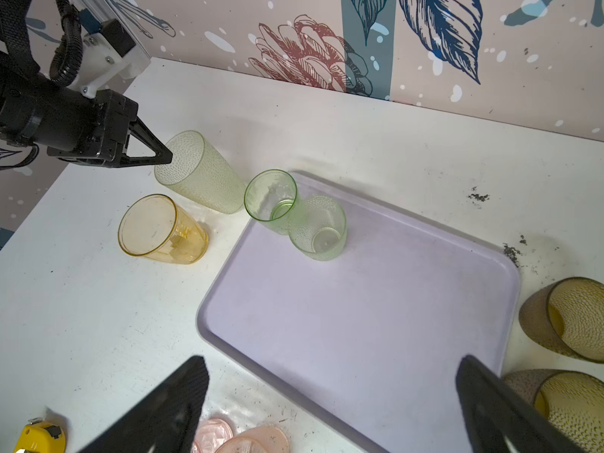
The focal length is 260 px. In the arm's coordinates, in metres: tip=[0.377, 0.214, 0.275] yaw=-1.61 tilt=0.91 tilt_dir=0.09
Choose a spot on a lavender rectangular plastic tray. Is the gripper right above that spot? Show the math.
Lavender rectangular plastic tray: at (357, 331)
Spot straight below the gripper: (362, 352)
Offset right in the picture ≈ -0.006 m
Offset up in the picture ≈ 0.024 m
Picture right, in the arm's axes = (cos(yaw), sin(yaw)) = (cos(-1.61), sin(-1.61)) = (-0.039, -0.999)
Picture up, in the arm's axes = (-sin(yaw), cos(yaw)) = (0.999, -0.039)
Move = offset right × picture right + offset up × picture up = -0.006 × (-0.039, -0.999) + 0.024 × (0.999, -0.039) = (0.024, 0.005) m
Target = tip + move = (0.377, 0.214) + (0.024, 0.005) = (0.401, 0.219) m
Distance to move = √(0.024² + 0.005²) = 0.025 m
Lined up (within 0.02 m)? 0.025 ≥ 0.02, so no
